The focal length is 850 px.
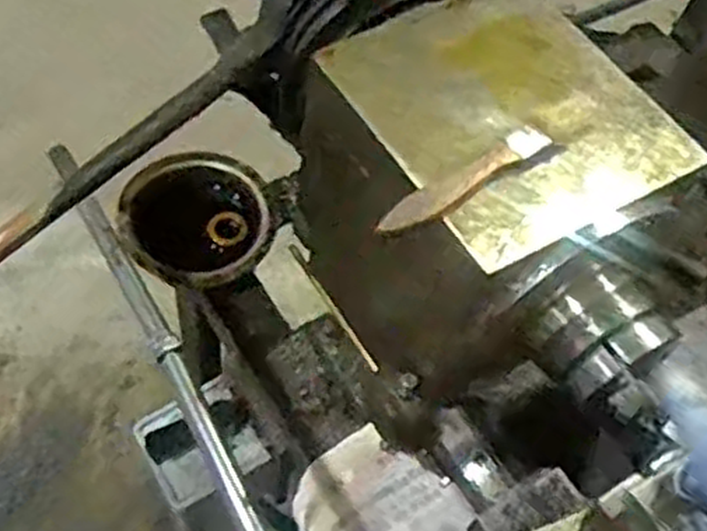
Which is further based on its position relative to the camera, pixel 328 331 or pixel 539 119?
pixel 328 331

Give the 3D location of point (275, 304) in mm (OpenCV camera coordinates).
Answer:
(-70, 34, 745)

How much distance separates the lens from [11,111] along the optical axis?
1.135 meters

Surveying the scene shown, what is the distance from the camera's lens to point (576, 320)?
48.2 centimetres

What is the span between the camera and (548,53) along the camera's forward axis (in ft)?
1.706

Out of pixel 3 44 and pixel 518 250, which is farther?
pixel 3 44

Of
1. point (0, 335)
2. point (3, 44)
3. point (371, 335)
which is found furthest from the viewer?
point (0, 335)

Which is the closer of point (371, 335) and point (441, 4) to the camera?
point (441, 4)

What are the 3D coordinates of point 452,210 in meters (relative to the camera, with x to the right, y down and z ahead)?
(0.051, -0.029, 0.451)

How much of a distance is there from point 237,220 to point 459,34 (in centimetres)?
28.8

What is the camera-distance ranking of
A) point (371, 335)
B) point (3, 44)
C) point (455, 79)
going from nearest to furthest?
point (455, 79) < point (371, 335) < point (3, 44)

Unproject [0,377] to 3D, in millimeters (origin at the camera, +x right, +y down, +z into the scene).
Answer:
(-615, 195, 1437)

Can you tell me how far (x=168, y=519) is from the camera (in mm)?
1305

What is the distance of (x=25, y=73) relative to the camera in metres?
1.032

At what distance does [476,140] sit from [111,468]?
3.604ft

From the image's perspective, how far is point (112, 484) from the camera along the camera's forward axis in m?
1.370

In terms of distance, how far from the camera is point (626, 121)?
492mm

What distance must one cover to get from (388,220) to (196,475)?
1.259ft

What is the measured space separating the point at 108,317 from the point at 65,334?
0.279 feet

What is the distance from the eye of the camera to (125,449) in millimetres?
1401

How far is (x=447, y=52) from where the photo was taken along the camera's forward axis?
51.3cm

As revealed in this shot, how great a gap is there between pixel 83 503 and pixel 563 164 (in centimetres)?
112.7

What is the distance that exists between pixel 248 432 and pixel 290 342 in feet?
0.288
